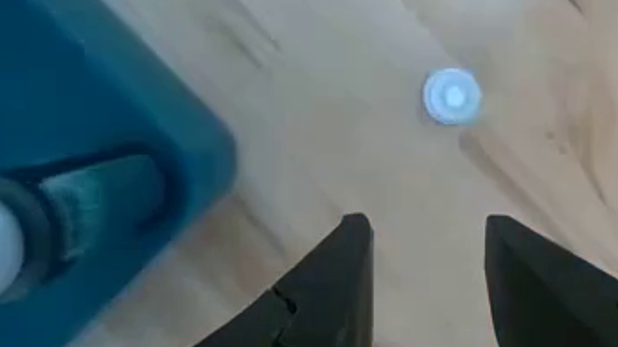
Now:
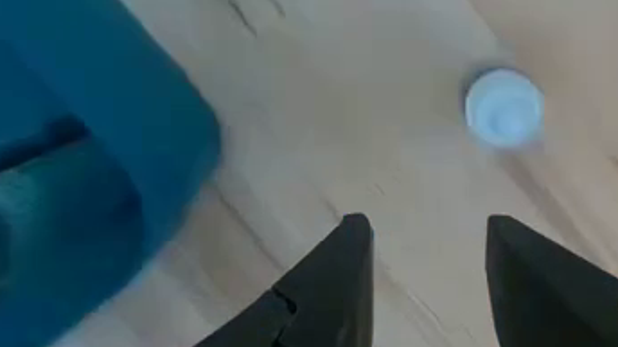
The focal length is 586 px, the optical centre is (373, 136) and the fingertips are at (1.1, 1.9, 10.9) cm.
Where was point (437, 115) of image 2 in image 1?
[403, 112]
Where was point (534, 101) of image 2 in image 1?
[477, 92]
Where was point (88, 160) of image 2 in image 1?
[136, 173]
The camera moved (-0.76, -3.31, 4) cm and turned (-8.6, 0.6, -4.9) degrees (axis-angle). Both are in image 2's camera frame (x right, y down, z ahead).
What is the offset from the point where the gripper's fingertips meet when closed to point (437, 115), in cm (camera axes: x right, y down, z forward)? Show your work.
In image 1: (403, 112)
Lens distortion: small
Corrected for the turn = (403, 112) rotated by (8.6, -0.6, 4.9) degrees = (403, 25)
Disparity in y = 25 - 115 = -90 px
Pixels from centre = 25 - 136 = -111 px
Depth = (focal length * move down - pixels from centre * move ahead) / disparity = (586 * (-3.31) - (-111) * 4) / (-90) = (-1939.66 - (-444)) / (-90) = -1495.66 / (-90) = 16.6 cm
Right of the camera = (x - centre x) * depth / focal length = (437 - 373) * 16.6 / 586 = 1.8 cm
Down from the camera = (y - centre y) * depth / focal length = (115 - 136) * 16.6 / 586 = -0.6 cm
Offset = (right, down, depth) - fingertips = (1.8, -0.6, 16.6) - (1.1, 1.9, 10.9) = (0.7, -2.5, 5.7) cm
Between the fingers? no
